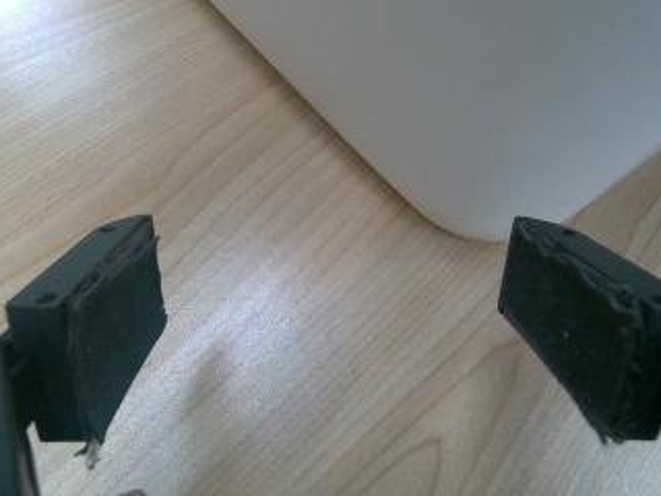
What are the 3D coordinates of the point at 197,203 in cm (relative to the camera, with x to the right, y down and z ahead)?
(-4.7, -1.6, 15.6)

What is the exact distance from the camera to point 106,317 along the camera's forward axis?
0.260ft

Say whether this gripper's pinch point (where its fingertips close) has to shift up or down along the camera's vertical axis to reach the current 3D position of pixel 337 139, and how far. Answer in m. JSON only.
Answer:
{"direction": "up", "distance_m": 0.037}

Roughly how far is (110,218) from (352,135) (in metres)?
0.090

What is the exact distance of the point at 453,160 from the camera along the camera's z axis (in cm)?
14.8

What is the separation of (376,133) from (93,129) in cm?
10.7

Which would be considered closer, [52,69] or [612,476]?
[612,476]

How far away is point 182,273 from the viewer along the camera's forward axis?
0.144 metres

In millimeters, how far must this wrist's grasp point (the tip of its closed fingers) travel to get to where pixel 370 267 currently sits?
48

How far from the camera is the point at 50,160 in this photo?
15.8 centimetres

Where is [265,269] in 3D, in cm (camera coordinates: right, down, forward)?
(-2.2, 0.7, 14.7)

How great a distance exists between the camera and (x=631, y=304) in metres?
0.072

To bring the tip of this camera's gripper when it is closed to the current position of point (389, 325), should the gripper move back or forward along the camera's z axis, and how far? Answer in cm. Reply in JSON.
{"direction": "forward", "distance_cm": 3.6}

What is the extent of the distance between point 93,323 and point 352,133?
4.57 inches

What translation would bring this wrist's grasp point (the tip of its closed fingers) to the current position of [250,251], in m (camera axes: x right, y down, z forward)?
(-0.025, 0.006, 0.042)

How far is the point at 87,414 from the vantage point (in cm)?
7.4

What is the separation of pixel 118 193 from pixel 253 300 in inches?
2.49

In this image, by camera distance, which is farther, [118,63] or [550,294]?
[118,63]

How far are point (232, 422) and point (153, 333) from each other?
0.125ft

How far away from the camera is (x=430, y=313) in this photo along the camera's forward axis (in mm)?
147

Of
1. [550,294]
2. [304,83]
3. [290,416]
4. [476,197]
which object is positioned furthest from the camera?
[304,83]

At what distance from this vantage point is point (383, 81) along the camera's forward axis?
0.495 feet

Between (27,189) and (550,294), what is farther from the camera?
(27,189)

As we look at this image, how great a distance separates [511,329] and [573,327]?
0.066 meters

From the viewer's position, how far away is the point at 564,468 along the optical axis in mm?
130

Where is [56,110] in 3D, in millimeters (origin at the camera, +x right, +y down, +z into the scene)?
(-107, -54, 168)

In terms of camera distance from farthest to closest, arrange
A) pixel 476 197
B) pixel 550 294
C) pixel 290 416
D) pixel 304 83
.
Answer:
pixel 304 83, pixel 476 197, pixel 290 416, pixel 550 294
